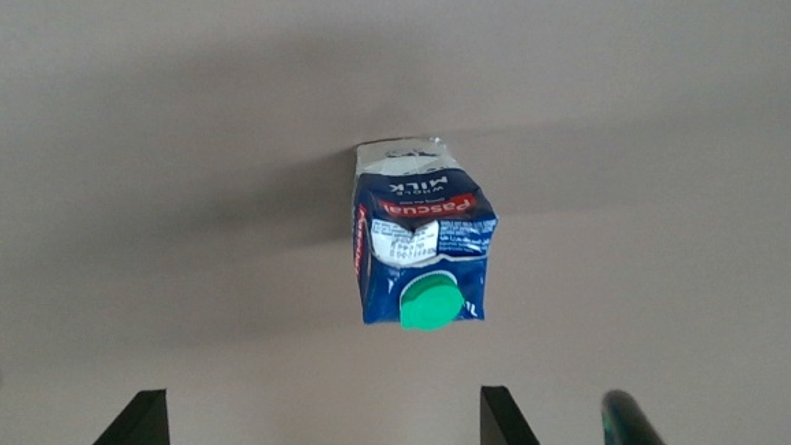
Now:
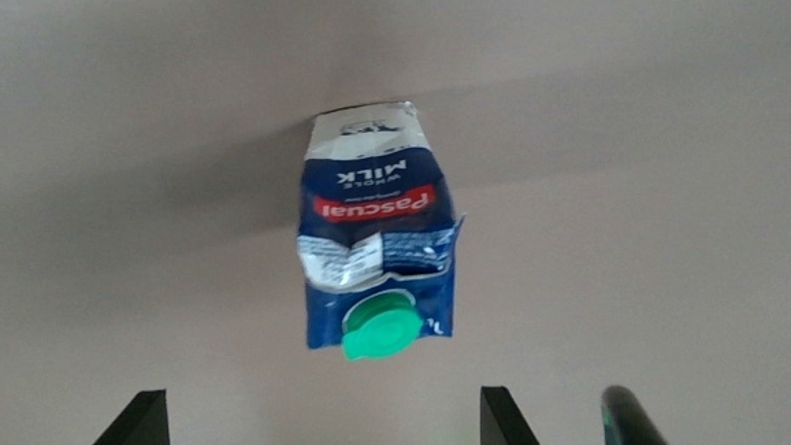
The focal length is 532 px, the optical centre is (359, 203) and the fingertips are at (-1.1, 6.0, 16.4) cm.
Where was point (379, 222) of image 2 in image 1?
[433, 216]
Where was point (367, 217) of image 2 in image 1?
[420, 214]
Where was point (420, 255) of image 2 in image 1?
[468, 240]
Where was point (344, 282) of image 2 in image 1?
[406, 259]
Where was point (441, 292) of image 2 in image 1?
[479, 277]
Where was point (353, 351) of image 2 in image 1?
[408, 320]
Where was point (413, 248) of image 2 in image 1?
[463, 234]
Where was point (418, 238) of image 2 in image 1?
[467, 226]
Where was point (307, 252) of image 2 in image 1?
[379, 233]
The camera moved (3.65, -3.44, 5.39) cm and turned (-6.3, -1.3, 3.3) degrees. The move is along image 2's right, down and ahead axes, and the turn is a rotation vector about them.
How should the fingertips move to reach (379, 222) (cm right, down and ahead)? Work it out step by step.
Match in image 1: (433, 216)
Lens distortion: small
With the camera's turn undone = (433, 216) rotated by (6.3, 1.3, -3.3) degrees = (445, 153)
Disparity in y = 153 - 222 = -69 px
Pixels from centre = 153 - 203 = -50 px
Depth = (focal length * move down - pixels from centre * move ahead) / disparity = (532 * (-3.44) - (-50) * 5.39) / (-69) = (-1830.08 - (-269.5)) / (-69) = -1560.58 / (-69) = 22.6 cm
Right of the camera = (x - centre x) * depth / focal length = (379 - 359) * 22.6 / 532 = 0.8 cm
Down from the camera = (y - centre y) * depth / focal length = (222 - 203) * 22.6 / 532 = 0.8 cm
Offset = (right, down, depth) - fingertips = (0.8, 0.8, 22.6) - (-1.1, 6.0, 16.4) = (1.9, -5.2, 6.2) cm
Would closing now pinch that exact spot? no
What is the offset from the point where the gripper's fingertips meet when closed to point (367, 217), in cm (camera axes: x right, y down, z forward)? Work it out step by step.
Match in image 1: (420, 214)
Lens distortion: small
With the camera's turn undone = (420, 214) rotated by (6.3, 1.3, -3.3) degrees = (431, 151)
Disparity in y = 151 - 217 = -66 px
Pixels from centre = 151 - 203 = -52 px
Depth = (focal length * move down - pixels from centre * move ahead) / disparity = (532 * (-3.44) - (-52) * 5.39) / (-66) = (-1830.08 - (-280.28)) / (-66) = -1549.8 / (-66) = 23.5 cm
Right of the camera = (x - centre x) * depth / focal length = (367 - 359) * 23.5 / 532 = 0.4 cm
Down from the camera = (y - centre y) * depth / focal length = (217 - 203) * 23.5 / 532 = 0.6 cm
Offset = (right, down, depth) - fingertips = (0.4, 0.6, 23.5) - (-1.1, 6.0, 16.4) = (1.5, -5.4, 7.1) cm
Would closing now pinch that exact spot? no
